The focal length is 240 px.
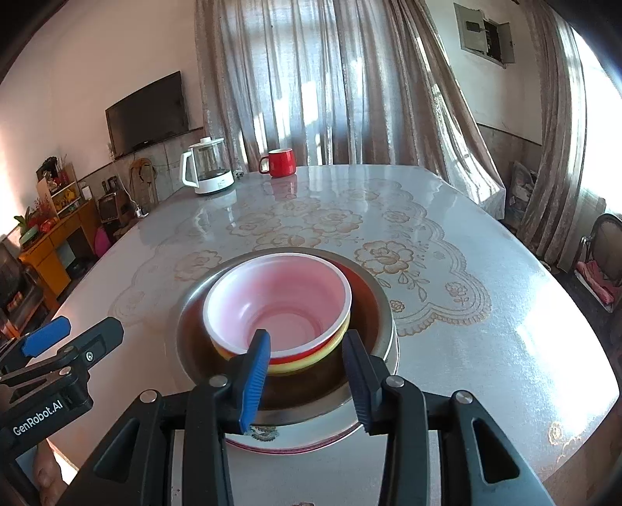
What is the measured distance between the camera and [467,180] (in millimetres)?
1382

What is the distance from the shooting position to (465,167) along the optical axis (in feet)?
4.484

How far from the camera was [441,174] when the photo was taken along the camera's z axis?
4.611ft

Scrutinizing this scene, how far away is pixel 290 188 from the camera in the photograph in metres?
0.632

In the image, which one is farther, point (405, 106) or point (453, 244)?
point (405, 106)

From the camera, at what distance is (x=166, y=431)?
57 mm

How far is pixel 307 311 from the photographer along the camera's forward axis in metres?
0.227

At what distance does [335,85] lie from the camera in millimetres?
1375

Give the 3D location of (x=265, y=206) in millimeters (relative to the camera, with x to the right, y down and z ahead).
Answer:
(-92, -154, 542)

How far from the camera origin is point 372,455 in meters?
0.137

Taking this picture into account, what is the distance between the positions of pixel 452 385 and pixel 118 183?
9.589 ft

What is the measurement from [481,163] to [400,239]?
1.767 metres

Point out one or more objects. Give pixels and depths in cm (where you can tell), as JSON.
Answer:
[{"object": "steel bowl", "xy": [385, 350], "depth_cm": 13.9}, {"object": "pink-white bowl", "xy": [280, 300], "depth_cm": 23.2}, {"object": "flowered plate", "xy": [272, 436], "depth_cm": 12.4}, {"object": "glass kettle", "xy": [208, 167]}, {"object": "red mug", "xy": [279, 162], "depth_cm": 70.5}]

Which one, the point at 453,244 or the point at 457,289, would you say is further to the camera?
the point at 453,244

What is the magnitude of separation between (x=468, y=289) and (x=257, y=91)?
74.91 inches

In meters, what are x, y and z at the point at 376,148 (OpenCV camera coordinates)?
(0.552, -0.945, 1.612)

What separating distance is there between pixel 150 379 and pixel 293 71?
1.953m

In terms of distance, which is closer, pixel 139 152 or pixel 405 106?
pixel 405 106
